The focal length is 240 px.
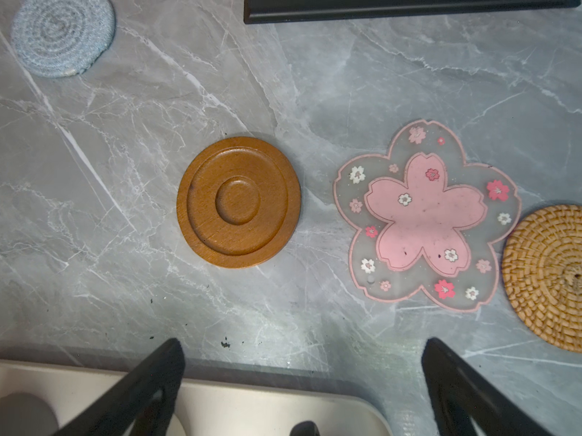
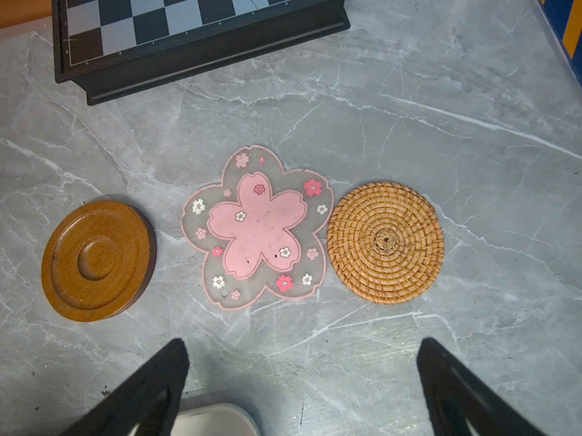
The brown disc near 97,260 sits 25 cm from the camera.
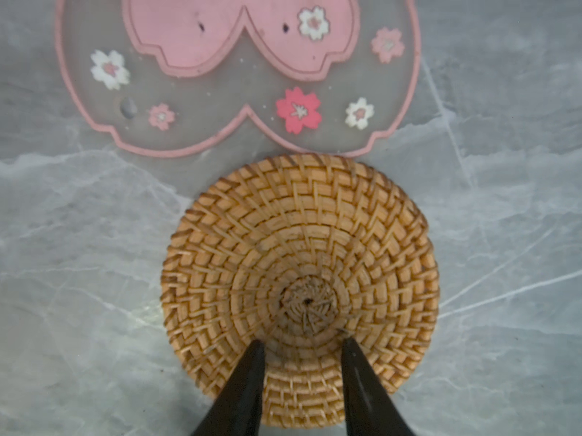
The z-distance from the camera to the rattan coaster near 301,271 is 9 cm.
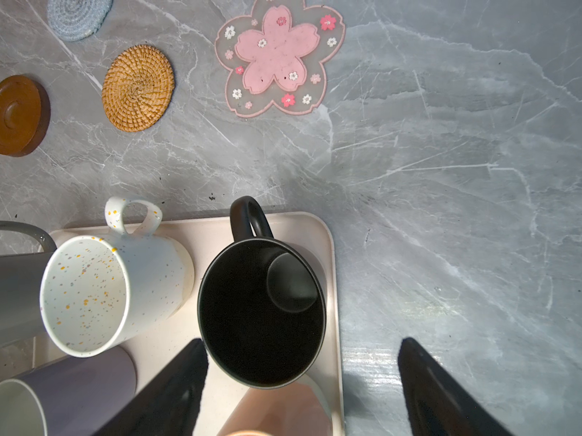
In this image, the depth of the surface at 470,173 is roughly 23 cm.
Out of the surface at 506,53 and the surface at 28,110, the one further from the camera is the surface at 28,110.
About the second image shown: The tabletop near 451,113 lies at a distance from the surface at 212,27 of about 26 cm.
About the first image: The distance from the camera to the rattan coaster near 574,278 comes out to 18 cm.
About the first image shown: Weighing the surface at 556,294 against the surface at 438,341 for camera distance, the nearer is the surface at 438,341.
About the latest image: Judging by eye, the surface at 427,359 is 8 cm from the camera.
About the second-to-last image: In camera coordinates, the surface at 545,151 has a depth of 9 cm.
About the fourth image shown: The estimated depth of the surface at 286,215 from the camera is 25 cm.
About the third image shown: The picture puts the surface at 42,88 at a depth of 9 cm.
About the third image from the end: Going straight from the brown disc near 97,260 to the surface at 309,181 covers 22 cm.
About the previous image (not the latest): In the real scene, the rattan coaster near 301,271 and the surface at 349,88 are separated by 7 cm, point to point.
